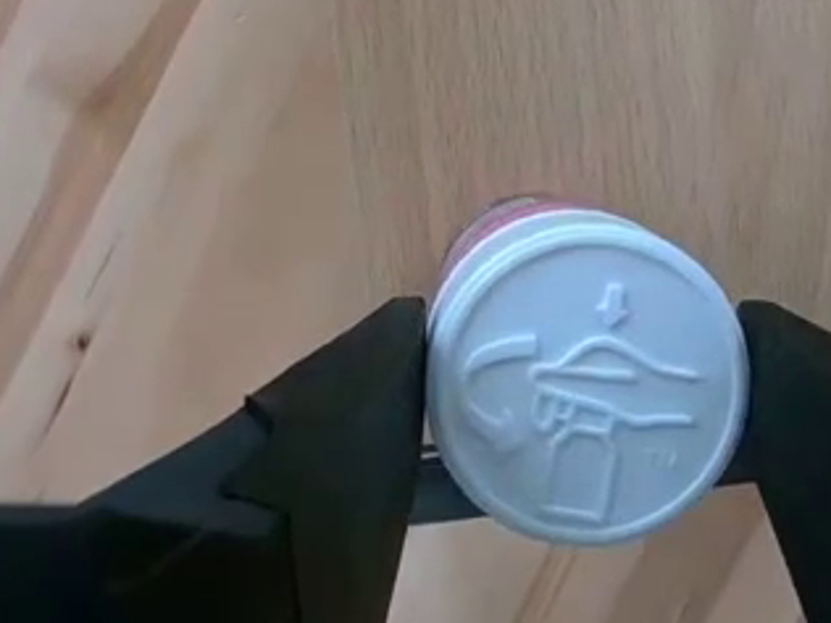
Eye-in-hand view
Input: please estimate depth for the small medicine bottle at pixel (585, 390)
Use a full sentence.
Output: Along the camera's viewing axis, the small medicine bottle at pixel (585, 390) is 9.3 cm out.
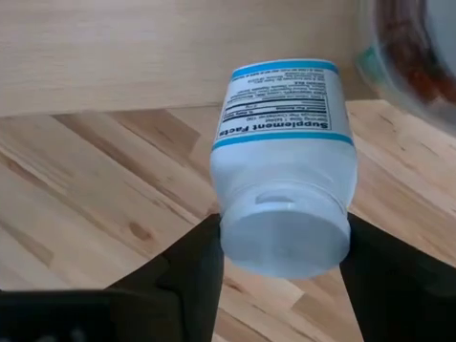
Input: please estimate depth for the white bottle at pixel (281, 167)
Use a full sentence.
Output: Along the camera's viewing axis, the white bottle at pixel (281, 167) is 8.6 cm out.
